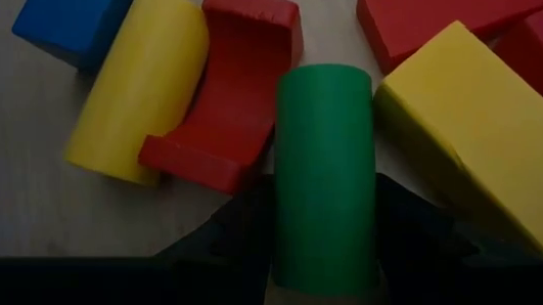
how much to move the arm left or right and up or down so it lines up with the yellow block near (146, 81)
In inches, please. left by 2.0; up by 1.5
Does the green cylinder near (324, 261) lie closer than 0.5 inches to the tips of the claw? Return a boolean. False
